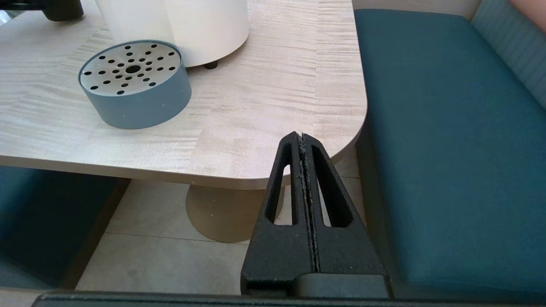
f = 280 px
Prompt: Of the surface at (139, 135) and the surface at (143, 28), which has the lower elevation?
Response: The surface at (139, 135).

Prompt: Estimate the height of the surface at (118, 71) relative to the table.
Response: 1.8 in.

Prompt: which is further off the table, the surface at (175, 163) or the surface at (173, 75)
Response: The surface at (173, 75).

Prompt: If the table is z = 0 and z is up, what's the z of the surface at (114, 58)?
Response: 1.9 in.

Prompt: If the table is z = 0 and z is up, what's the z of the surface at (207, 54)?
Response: 1.1 in.

